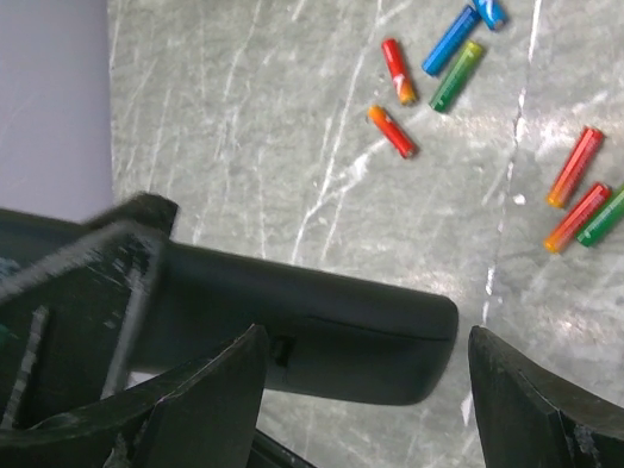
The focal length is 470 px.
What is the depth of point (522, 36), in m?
0.26
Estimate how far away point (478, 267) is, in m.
0.29
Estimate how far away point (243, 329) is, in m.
0.15
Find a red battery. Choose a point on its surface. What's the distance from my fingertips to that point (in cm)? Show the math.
Where the fingertips would meet: pixel (365, 336), depth ≈ 14.9 cm
Red battery: pixel (592, 137), depth ≈ 23.6 cm
Ahead = object depth - fingertip depth = 23.6 - 14.9 = 8.7 cm
Right of the fingertips ≈ 11.2 cm
Down from the fingertips ≈ -9.0 cm
Total distance = sqrt(ahead^2 + right^2 + down^2) = sqrt(8.7^2 + 11.2^2 + (-9.0)^2) = 16.8 cm
